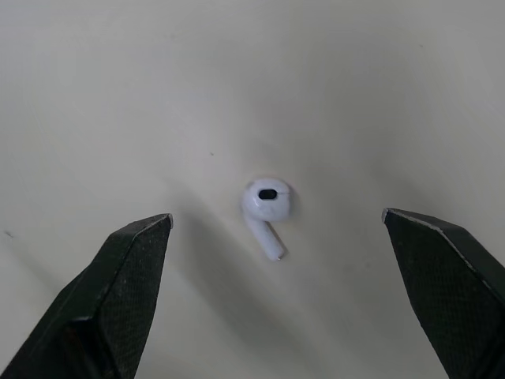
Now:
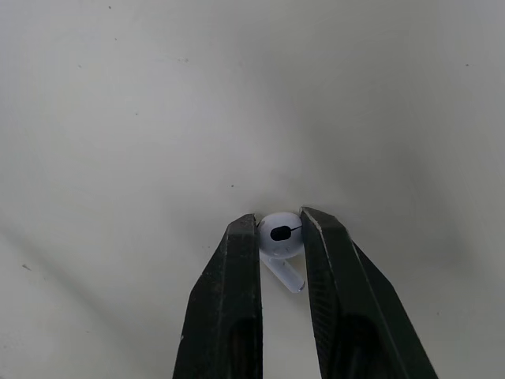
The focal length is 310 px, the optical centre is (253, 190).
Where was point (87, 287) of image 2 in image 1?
[56, 274]
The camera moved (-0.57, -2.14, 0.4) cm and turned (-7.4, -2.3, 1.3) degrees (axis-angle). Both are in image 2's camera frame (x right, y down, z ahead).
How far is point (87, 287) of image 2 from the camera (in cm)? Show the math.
Same point in image 1: (56, 274)
Lens distortion: small
Corrected for the turn = (56, 274) rotated by (7.4, 2.3, -1.3) degrees = (79, 235)
Parallax in y = 235 - 287 = -52 px
Pixels from centre = 235 - 190 = 45 px
Depth = (focal length * move down - pixels from centre * move ahead) / parallax = (310 * (-2.14) - 45 * 0.4) / (-52) = (-663.4 - 18) / (-52) = -681.4 / (-52) = 13.1 cm
